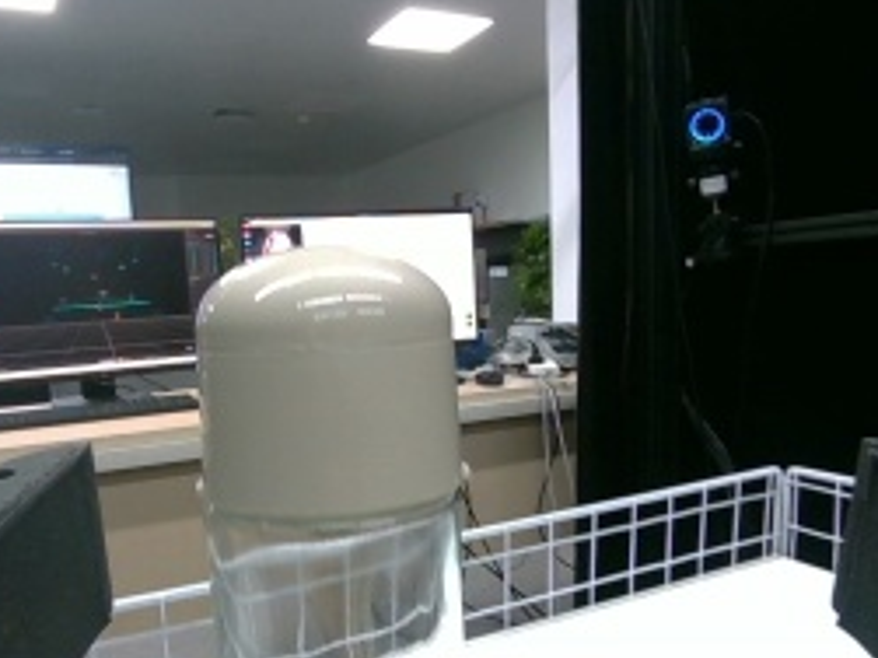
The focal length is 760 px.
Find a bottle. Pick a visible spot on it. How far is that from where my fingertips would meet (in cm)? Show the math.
Where the fingertips would meet: at (473, 460), depth ≈ 11.4 cm
Bottle: at (330, 488), depth ≈ 15.3 cm
Forward = object depth - fingertip depth = 15.3 - 11.4 = 3.9 cm
Right of the fingertips ≈ -2.5 cm
Down from the fingertips ≈ 0.8 cm
Straight-line distance = √(forward² + right² + down²) = √(3.9² + (-2.5)² + 0.8²) = 4.7 cm
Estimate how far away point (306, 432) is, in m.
0.152
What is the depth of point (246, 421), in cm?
15.5
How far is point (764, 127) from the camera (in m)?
1.235
